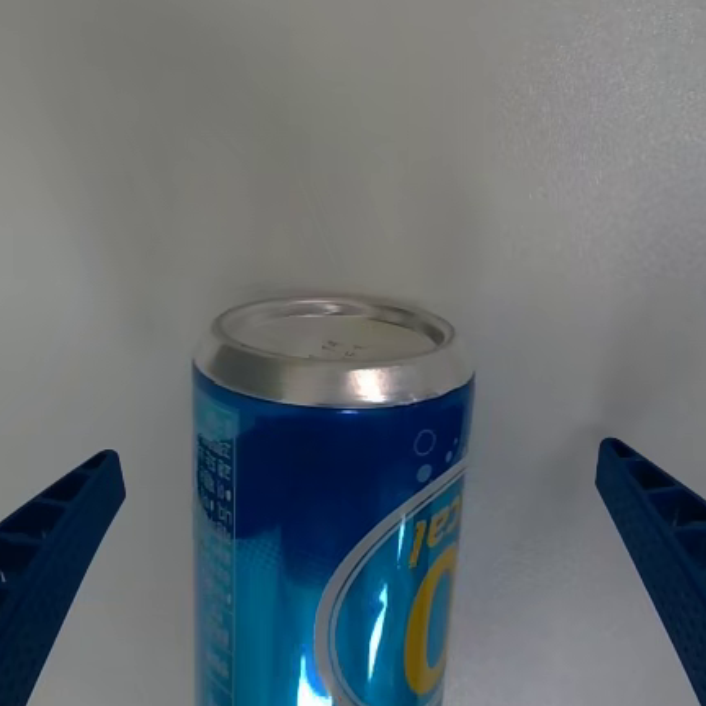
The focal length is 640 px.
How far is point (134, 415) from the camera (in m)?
0.163
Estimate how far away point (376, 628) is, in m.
0.108
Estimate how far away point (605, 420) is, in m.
0.141
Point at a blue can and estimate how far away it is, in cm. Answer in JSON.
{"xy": [330, 554], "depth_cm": 10.3}
